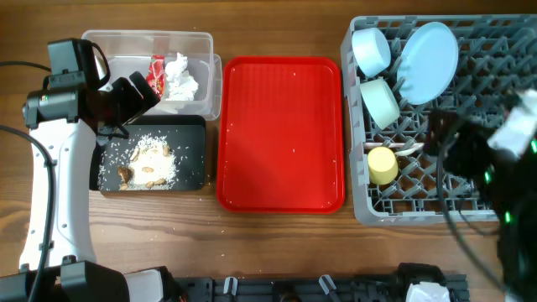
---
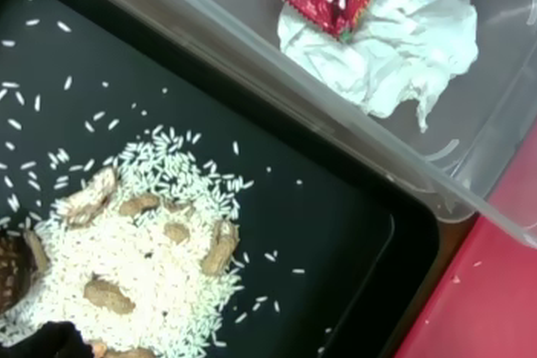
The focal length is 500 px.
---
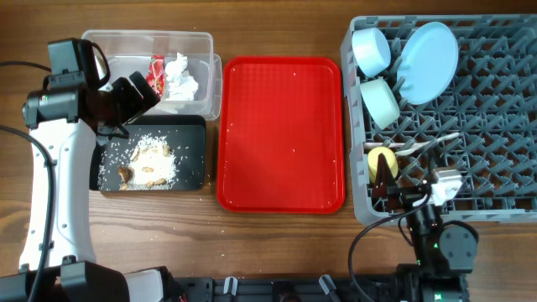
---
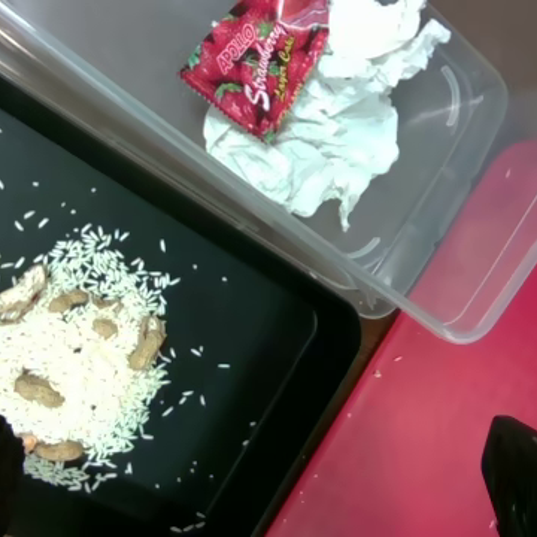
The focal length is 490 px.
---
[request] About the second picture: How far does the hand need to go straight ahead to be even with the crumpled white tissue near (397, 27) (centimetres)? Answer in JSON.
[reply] {"answer_cm": 21.6}
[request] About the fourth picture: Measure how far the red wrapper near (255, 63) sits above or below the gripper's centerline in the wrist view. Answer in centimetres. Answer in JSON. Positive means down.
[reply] {"down_cm": -5.8}
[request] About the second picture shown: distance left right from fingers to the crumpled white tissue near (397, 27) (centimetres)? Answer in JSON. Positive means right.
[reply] {"right_cm": 3.9}
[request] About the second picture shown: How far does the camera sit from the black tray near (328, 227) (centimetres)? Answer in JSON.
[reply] {"answer_cm": 29.8}
